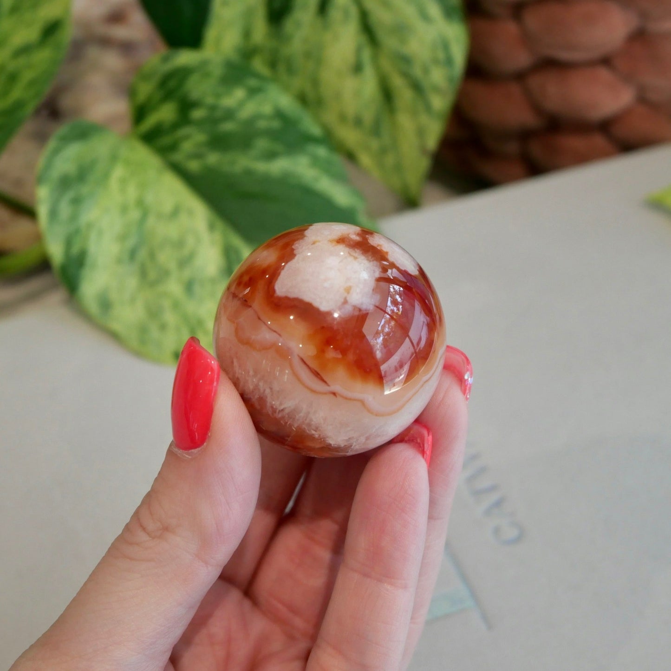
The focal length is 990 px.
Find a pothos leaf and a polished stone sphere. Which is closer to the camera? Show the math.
Pothos leaf: at (179, 197), depth ~ 25.7 cm
Polished stone sphere: at (331, 338), depth ~ 16.1 cm
Compare the depths: 16.1 < 25.7
Closer to the camera: polished stone sphere
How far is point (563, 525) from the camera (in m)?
0.22
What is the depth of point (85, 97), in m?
0.31
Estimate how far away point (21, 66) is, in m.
0.25
